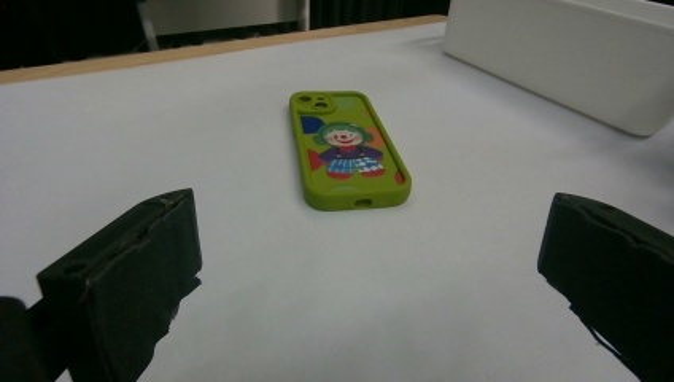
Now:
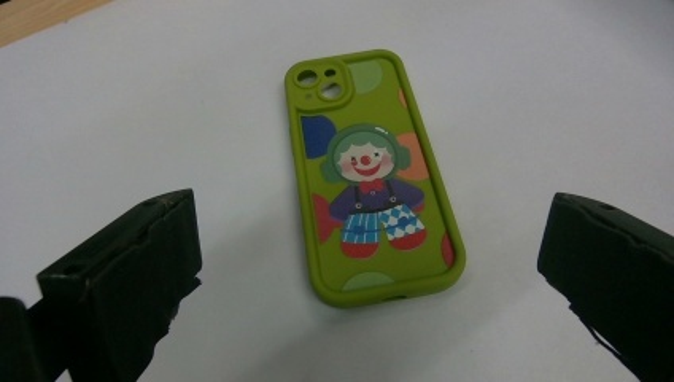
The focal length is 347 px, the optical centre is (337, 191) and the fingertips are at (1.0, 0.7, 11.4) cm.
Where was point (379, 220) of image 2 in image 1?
[353, 163]
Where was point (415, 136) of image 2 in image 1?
[376, 129]
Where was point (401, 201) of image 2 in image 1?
[367, 155]
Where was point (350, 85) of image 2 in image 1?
[334, 104]
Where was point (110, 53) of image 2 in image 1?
[162, 83]
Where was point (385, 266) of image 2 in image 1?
[357, 184]
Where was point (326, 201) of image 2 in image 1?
[317, 153]
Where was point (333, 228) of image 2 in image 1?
[321, 164]
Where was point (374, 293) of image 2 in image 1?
[350, 194]
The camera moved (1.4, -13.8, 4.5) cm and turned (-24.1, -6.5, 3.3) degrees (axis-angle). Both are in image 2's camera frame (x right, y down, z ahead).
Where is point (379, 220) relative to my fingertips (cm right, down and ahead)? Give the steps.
In image 1: (353, 163)
Lens distortion: small
Without the rotation = (353, 163) rotated by (24.1, 6.5, -3.3) degrees = (392, -3)
Disparity in y = -3 − 220 = -223 px
Pixels from centre = -3 − 191 = -194 px
Depth = (focal length × move down − pixels from centre × move ahead) / disparity = (347 × (-13.8) − (-194) × 4.5) / (-223) = (-4788.6 − (-873)) / (-223) = -3915.6 / (-223) = 17.6 cm
Right of the camera = (x − centre x) × depth / focal length = (379 − 337) × 17.6 / 347 = 2.1 cm
Down from the camera = (y − centre y) × depth / focal length = (220 − 191) × 17.6 / 347 = 1.5 cm
Offset = (right, down, depth) − fingertips = (2.1, 1.5, 17.6) − (1.0, 0.7, 11.4) = (1.1, 0.8, 6.2) cm
Would closing now pinch that exact spot? no
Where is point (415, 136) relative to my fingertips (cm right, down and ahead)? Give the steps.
In image 1: (376, 129)
Lens distortion: small
Without the rotation = (376, 129) rotated by (24.1, 6.5, -3.3) degrees = (420, -53)
Disparity in y = -53 − 136 = -189 px
Pixels from centre = -53 − 191 = -244 px
Depth = (focal length × move down − pixels from centre × move ahead) / disparity = (347 × (-13.8) − (-244) × 4.5) / (-189) = (-4788.6 − (-1098)) / (-189) = -3690.6 / (-189) = 19.5 cm
Right of the camera = (x − centre x) × depth / focal length = (415 − 337) × 19.5 / 347 = 4.4 cm
Down from the camera = (y − centre y) × depth / focal length = (136 − 191) × 19.5 / 347 = -3.1 cm
Offset = (right, down, depth) − fingertips = (4.4, -3.1, 19.5) − (1.0, 0.7, 11.4) = (3.4, -3.8, 8.1) cm
Would closing now pinch that exact spot? no
